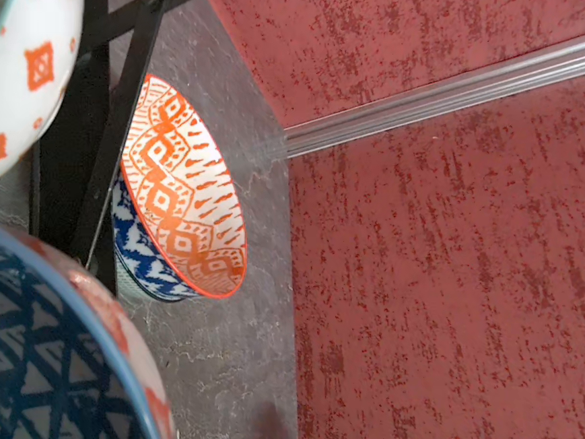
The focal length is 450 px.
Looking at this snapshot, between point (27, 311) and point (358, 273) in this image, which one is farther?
point (358, 273)

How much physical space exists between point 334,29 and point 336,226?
0.844 ft

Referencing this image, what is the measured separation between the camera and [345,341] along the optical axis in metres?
0.652

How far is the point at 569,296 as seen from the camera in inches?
23.95

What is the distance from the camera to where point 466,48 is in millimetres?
689

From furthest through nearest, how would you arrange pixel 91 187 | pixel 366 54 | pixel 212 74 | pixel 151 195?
pixel 366 54 → pixel 212 74 → pixel 151 195 → pixel 91 187

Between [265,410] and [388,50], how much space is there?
18.22 inches

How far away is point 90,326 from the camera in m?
0.075

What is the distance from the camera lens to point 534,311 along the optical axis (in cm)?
61.0

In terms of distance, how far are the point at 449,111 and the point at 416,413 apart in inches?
15.53

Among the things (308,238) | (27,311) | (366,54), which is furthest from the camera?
(308,238)

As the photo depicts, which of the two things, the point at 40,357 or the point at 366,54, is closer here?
the point at 40,357

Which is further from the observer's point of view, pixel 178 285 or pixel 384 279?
pixel 384 279

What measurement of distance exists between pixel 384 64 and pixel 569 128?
22.9cm

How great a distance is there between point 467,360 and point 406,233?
0.166 meters

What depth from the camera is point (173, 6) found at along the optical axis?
0.580ft

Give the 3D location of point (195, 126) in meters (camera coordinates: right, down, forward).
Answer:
(-0.060, -0.053, 0.275)

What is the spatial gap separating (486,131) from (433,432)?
37.6cm

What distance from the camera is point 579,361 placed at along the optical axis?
580mm

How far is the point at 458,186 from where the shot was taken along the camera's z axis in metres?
0.697

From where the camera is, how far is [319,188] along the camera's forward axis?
0.763m

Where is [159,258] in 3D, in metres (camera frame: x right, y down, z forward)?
(-0.057, 0.015, 0.186)

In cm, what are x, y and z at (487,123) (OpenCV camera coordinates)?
(24.6, -12.1, 72.3)
